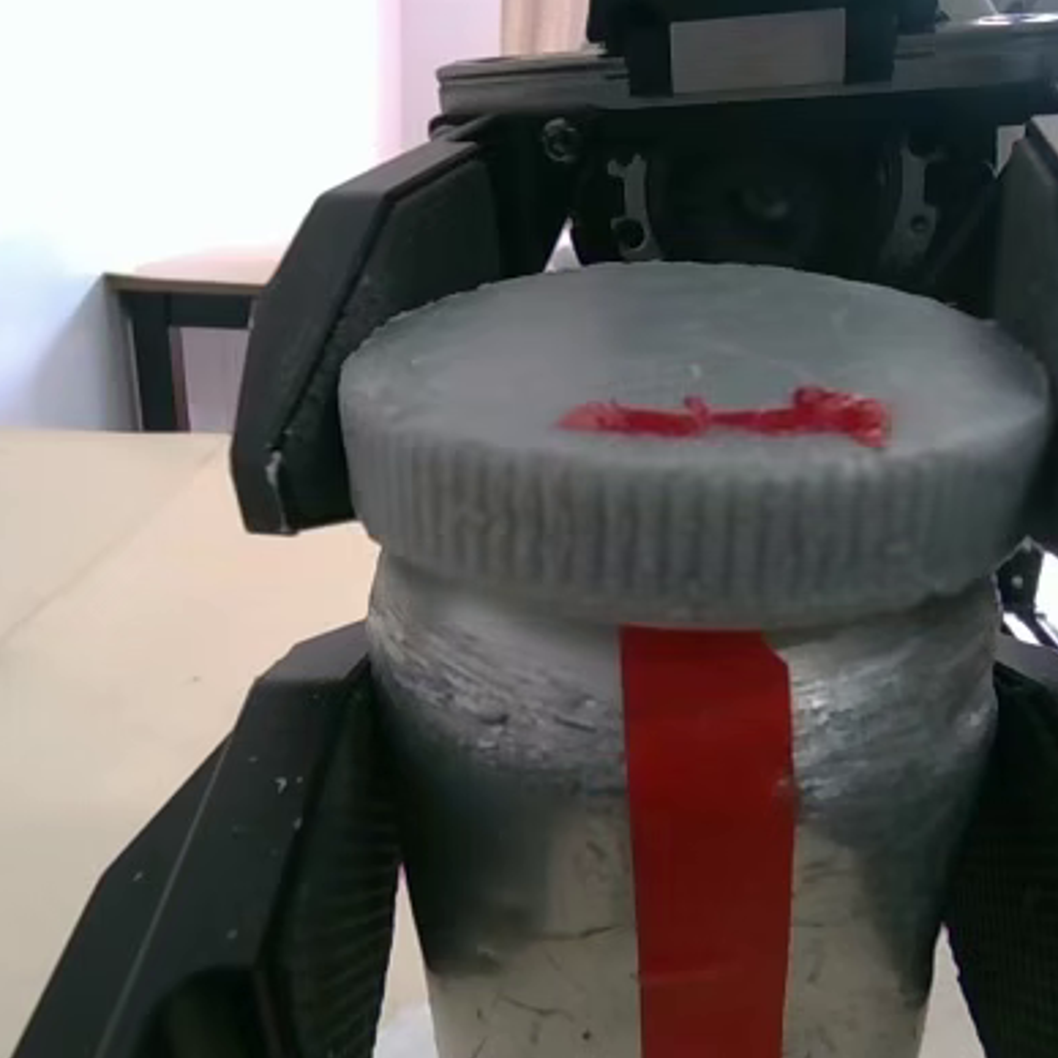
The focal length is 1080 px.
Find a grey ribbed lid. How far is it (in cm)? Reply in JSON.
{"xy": [729, 530], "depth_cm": 5.9}
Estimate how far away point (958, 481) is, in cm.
6.1
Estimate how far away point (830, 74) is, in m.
0.121
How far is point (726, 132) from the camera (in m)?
0.124
